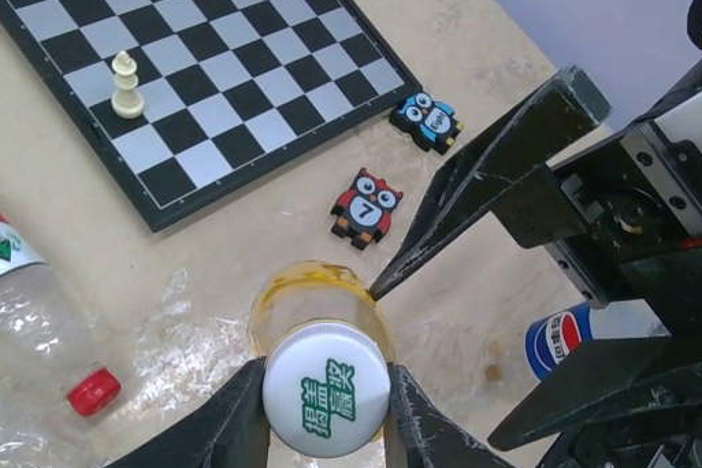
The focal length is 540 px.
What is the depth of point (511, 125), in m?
0.188
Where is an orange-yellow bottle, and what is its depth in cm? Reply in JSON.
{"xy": [322, 333], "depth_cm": 12.3}
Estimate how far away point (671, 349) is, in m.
0.215
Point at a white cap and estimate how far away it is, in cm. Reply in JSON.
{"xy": [327, 381], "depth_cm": 12.1}
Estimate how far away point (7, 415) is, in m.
0.329
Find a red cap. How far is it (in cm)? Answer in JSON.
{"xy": [91, 396], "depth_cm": 35.0}
